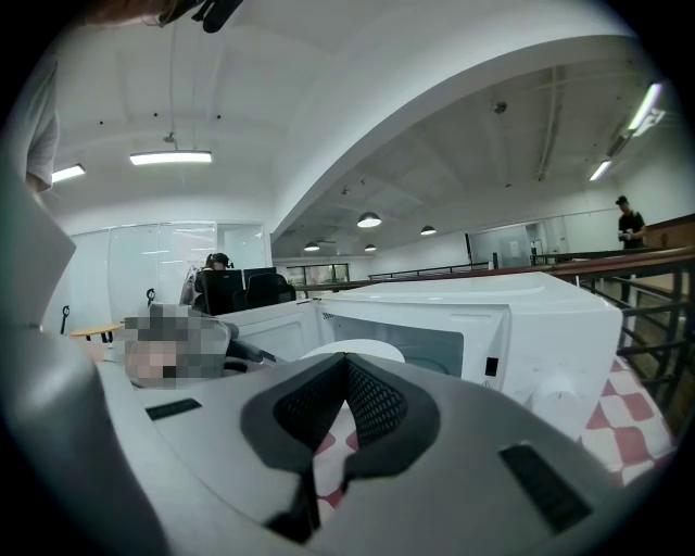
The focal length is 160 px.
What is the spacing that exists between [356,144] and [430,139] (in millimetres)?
2517

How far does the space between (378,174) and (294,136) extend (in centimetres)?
216.8

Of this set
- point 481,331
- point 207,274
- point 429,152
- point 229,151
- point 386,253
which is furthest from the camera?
point 386,253

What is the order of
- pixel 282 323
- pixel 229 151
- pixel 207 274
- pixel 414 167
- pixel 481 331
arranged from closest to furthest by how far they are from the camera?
pixel 481 331, pixel 282 323, pixel 207 274, pixel 229 151, pixel 414 167

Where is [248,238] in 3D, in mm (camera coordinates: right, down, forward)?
(-1952, -770, 2891)

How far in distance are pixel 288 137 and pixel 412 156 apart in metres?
2.510

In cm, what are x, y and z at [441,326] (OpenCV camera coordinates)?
(10.5, 5.5, 16.7)

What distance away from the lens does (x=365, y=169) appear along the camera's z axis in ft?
10.676

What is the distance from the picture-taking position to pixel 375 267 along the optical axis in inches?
287.96

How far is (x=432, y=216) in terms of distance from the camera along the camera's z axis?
538.3cm

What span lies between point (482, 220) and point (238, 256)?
6.667 m

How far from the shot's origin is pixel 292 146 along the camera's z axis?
83.28 inches

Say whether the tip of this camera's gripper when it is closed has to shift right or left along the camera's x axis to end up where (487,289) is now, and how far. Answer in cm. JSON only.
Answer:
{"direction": "right", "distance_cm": 18.9}

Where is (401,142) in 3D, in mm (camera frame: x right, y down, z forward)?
(1012, -2557, 2518)

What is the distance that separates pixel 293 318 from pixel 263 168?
12.808 ft

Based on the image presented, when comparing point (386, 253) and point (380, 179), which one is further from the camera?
point (386, 253)

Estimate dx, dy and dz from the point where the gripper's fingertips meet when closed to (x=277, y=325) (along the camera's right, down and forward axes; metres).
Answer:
(-0.127, 0.038, 0.187)

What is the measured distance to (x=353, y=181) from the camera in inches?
141.53

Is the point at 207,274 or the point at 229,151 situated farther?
the point at 229,151

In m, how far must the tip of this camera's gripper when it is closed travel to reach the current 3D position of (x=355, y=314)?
0.166

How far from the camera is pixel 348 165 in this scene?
1384mm

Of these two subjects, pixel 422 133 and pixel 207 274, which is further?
pixel 422 133

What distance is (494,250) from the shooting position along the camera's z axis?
14.449 ft

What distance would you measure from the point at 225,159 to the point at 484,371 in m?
3.976

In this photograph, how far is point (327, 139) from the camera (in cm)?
142.5

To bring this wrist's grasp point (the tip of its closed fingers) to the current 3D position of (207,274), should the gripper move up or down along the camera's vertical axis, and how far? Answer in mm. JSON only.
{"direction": "up", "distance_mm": 80}

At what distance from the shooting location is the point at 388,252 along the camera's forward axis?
271.64 inches
